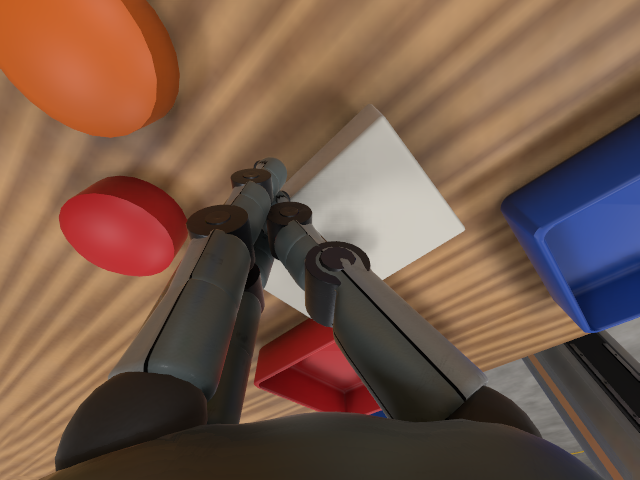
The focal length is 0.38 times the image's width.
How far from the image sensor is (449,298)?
27.7cm

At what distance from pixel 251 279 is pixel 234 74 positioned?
130mm

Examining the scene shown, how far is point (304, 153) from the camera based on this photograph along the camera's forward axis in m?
0.180

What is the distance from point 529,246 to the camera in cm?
20.1

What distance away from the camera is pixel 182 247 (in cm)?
22.6

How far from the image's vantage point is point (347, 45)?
14.4cm

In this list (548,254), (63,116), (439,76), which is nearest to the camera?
(63,116)

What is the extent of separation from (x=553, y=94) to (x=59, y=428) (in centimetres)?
81.3

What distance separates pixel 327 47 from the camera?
0.474ft

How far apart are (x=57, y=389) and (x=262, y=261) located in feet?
1.647

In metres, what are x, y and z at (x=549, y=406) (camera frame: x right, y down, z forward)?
(2.200, 1.596, 2.473)

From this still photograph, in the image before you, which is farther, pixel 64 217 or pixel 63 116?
pixel 64 217

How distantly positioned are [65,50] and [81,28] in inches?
0.53

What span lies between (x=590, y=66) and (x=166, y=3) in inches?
9.47

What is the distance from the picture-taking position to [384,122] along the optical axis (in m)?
0.120

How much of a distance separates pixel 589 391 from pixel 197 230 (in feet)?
2.629

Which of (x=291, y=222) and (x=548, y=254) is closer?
(x=291, y=222)

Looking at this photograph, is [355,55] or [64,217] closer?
[355,55]

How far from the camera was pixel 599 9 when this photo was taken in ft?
0.452

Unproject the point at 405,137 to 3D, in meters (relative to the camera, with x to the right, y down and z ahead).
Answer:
(0.058, -0.069, 0.175)

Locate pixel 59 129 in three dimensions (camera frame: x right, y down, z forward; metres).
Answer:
(-0.168, -0.071, 0.166)

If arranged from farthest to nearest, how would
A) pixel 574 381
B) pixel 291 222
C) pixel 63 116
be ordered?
pixel 574 381 > pixel 63 116 > pixel 291 222

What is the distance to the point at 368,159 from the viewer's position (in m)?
0.130
